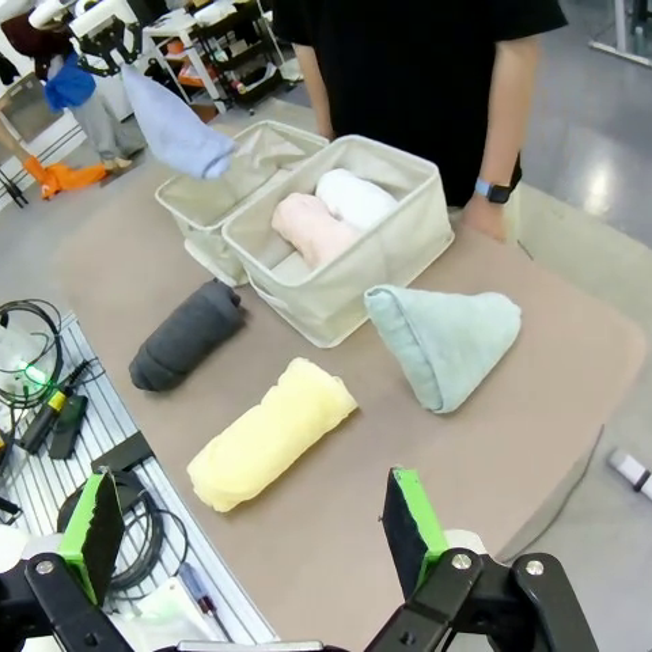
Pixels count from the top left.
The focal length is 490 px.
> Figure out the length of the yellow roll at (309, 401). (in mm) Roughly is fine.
about 219mm
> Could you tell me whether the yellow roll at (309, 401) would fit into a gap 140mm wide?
yes
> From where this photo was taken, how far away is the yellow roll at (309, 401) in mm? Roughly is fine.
about 591mm
